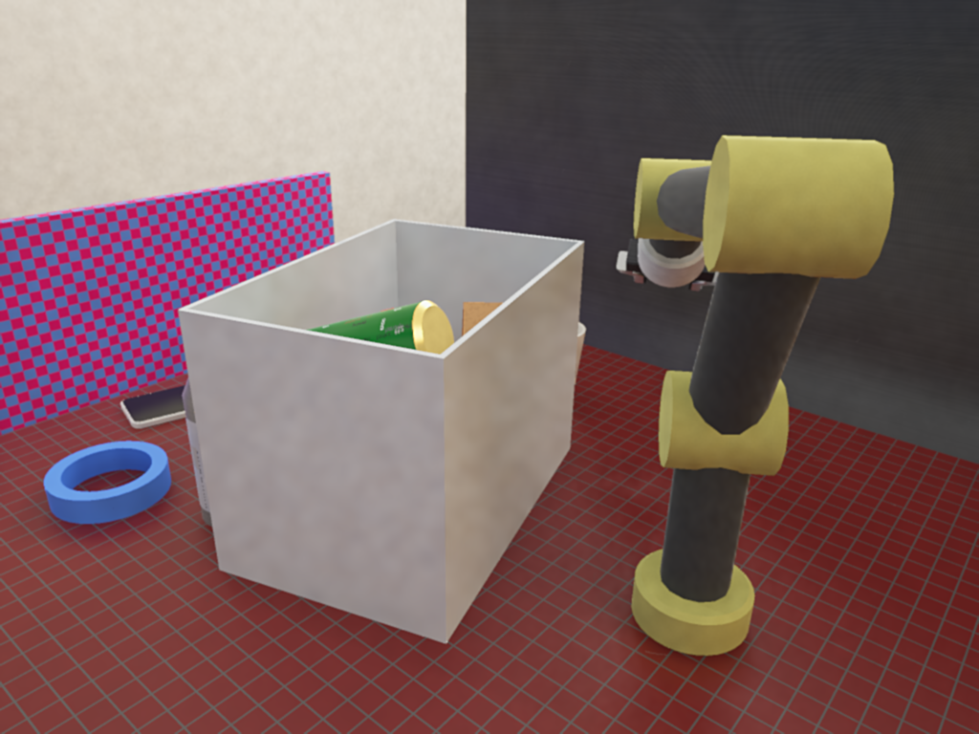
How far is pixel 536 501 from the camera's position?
701 millimetres

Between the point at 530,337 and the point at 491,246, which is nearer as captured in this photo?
the point at 530,337

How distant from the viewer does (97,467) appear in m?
0.728

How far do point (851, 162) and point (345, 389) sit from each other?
311 mm

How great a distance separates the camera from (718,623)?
515 millimetres

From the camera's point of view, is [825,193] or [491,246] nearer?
[825,193]

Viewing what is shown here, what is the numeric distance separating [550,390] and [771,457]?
0.801 ft

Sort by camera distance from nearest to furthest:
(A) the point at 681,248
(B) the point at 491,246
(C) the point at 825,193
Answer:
(C) the point at 825,193 < (A) the point at 681,248 < (B) the point at 491,246

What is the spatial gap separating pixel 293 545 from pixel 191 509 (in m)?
0.170

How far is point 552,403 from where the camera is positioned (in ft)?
2.277

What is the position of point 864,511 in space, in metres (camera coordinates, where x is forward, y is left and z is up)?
(0.694, -0.343, -0.133)

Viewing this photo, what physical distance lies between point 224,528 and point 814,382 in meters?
0.749

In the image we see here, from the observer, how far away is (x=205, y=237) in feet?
3.816

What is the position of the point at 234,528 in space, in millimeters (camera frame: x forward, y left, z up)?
(579, 194, -123)

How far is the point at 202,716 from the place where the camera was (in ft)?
1.566

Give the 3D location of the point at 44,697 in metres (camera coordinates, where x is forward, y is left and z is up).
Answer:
(0.489, 0.287, -0.213)

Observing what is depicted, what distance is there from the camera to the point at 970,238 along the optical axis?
0.823m

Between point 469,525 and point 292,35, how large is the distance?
369.3 cm

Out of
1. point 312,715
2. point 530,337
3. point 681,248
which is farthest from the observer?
point 681,248

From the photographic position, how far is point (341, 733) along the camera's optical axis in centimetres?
46.7

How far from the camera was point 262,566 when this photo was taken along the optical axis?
22.96 inches

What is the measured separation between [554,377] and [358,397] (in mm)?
246

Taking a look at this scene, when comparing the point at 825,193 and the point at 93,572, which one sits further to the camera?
the point at 93,572
